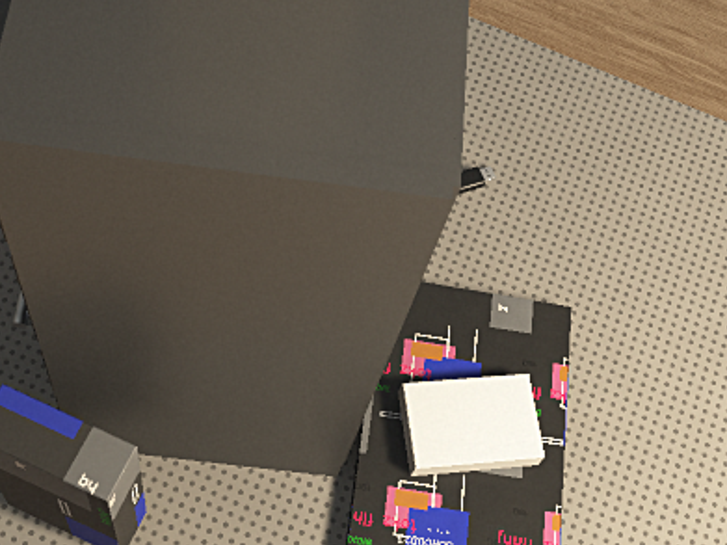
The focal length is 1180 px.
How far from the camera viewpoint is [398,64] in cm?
53.6

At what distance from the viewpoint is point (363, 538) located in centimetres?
87.5

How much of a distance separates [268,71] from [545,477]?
0.49 metres

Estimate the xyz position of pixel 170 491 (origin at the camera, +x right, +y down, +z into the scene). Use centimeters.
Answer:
(-14.6, 16.6, 89.0)

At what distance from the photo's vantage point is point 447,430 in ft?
2.94

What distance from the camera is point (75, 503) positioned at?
29.86 inches

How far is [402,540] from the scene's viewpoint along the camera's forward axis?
87.8cm

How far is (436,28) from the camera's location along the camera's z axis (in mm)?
547

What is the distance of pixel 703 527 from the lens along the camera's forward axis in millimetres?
934

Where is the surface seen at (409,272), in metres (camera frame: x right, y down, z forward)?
(0.023, 0.000, 0.577)

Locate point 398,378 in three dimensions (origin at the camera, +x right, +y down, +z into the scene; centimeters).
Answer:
(2.8, 8.3, 93.2)

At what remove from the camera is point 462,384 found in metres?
0.91

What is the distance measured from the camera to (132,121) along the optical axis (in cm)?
50.6
